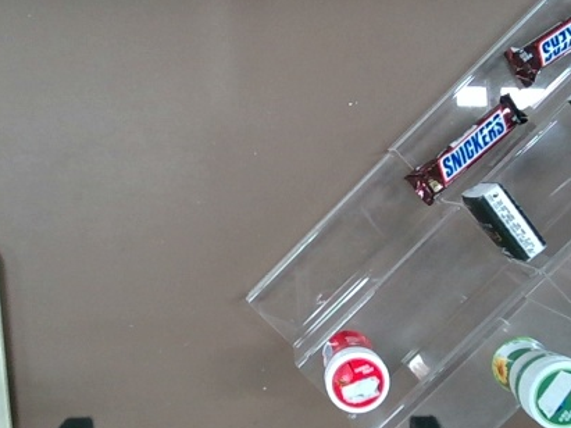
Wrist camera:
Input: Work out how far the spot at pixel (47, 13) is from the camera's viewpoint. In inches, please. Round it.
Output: It's roughly 24 in from the lens.
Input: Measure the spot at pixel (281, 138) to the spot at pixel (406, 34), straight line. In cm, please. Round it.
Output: ~18 cm
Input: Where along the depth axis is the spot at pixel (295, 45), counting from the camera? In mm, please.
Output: Close to 615 mm.
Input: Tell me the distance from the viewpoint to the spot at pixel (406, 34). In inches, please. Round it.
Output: About 24 in from the camera.
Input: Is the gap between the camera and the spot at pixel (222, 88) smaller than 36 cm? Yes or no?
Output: no
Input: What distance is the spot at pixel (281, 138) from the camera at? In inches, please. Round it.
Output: Close to 24 in.
